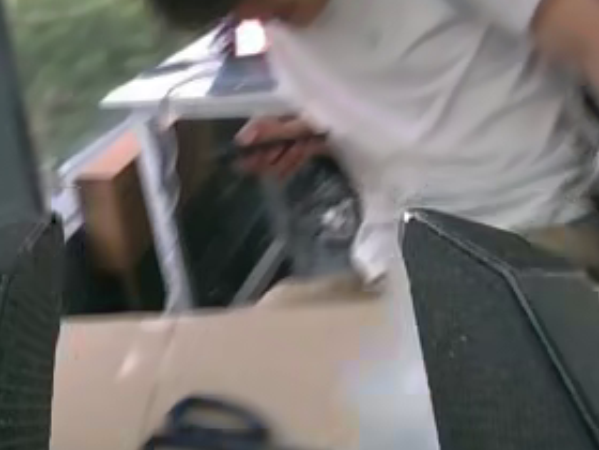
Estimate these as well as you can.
From the camera, how far is the white shirt at 413,37? Round it. Answer in a sentence.
=> It's roughly 41 in from the lens.
From the camera, how far is the spot at 493,256? Round it. Answer in a sentence.
=> It's roughly 3 in from the lens.
From the camera, how far is the spot at 428,114? Round it. Answer in a sentence.
=> It's roughly 42 in from the lens.
From the camera, how far is the spot at 527,337? Round it. Answer in a sentence.
=> It's roughly 3 in from the lens.
From the camera, how far is the spot at 510,331? Round it. Answer in a sentence.
=> It's roughly 3 in from the lens.
From the camera, how far is the spot at 433,26? Round it. Answer in a sentence.
=> It's roughly 41 in from the lens.
